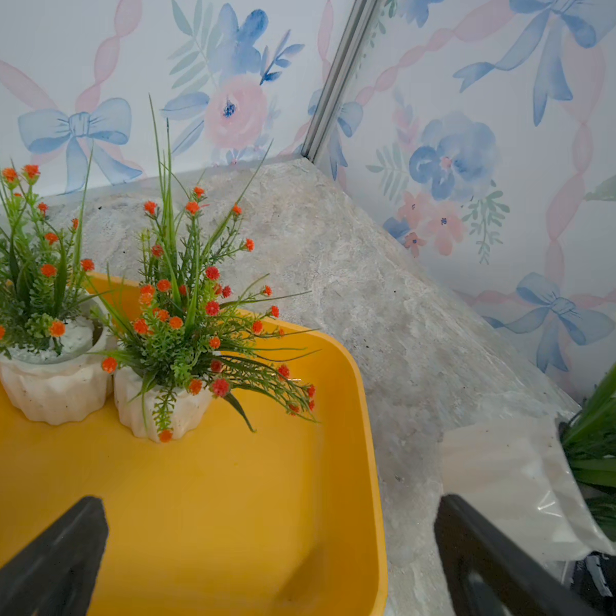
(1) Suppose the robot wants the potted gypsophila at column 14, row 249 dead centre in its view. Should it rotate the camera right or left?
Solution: left
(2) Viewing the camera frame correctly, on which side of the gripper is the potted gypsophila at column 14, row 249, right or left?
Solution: left
